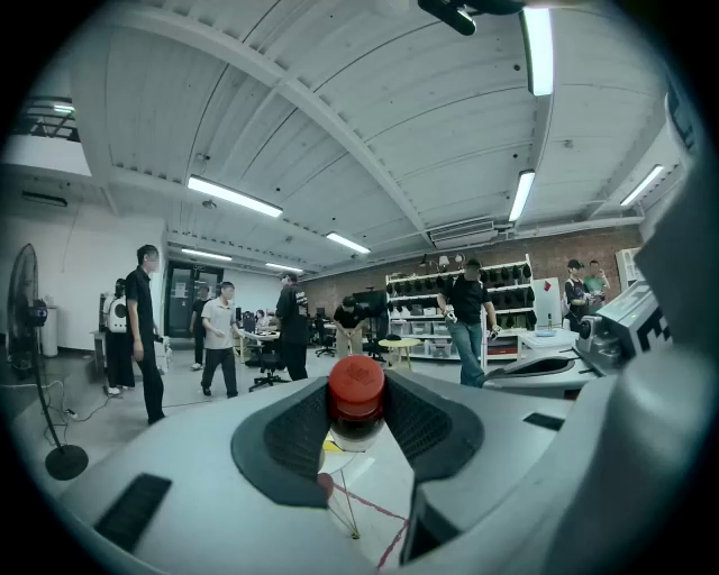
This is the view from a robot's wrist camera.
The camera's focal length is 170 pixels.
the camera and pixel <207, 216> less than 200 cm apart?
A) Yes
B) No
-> B
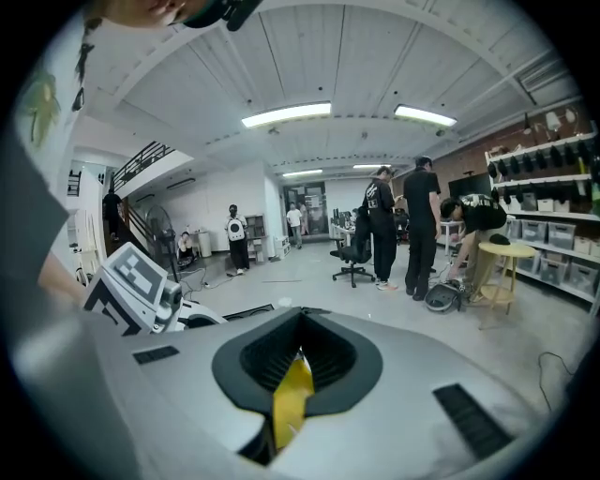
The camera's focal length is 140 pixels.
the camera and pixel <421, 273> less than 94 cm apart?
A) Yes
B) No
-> B
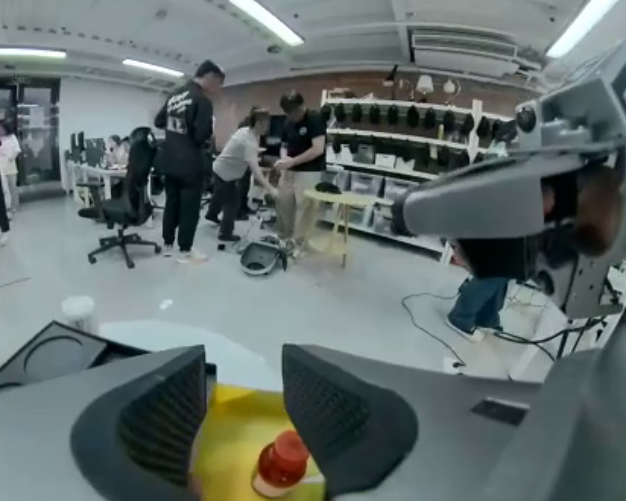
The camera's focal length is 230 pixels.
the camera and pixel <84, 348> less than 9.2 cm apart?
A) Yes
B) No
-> B
